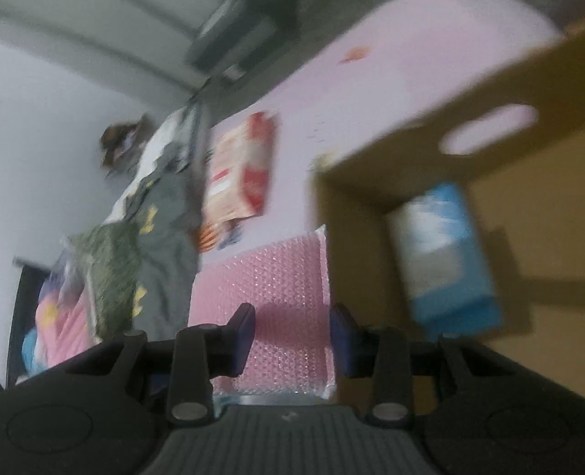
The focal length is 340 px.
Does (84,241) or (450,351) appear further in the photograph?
(84,241)

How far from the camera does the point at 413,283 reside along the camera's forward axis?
0.280 m

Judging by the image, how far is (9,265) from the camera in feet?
6.073

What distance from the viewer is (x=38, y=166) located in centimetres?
216.9

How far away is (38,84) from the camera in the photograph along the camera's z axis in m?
1.956

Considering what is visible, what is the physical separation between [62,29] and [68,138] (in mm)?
965

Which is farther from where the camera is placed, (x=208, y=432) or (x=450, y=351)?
(x=450, y=351)

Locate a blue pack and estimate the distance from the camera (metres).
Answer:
(444, 255), 0.265 metres

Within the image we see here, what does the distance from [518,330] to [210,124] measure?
2.395 feet

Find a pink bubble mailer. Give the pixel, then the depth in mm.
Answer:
(267, 300), 145 mm

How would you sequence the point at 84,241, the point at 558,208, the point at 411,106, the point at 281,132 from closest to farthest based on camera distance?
1. the point at 558,208
2. the point at 411,106
3. the point at 281,132
4. the point at 84,241

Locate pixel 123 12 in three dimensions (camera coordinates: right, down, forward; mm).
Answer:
(-1219, -1618, 1839)

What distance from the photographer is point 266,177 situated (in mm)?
535

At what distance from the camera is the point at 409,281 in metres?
0.284

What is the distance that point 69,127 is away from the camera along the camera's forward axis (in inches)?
94.76

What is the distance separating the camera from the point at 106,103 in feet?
7.640

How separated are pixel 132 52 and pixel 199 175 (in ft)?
7.612

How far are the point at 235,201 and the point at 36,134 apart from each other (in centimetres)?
277.0

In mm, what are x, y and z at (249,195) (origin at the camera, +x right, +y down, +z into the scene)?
(-65, -63, 510)
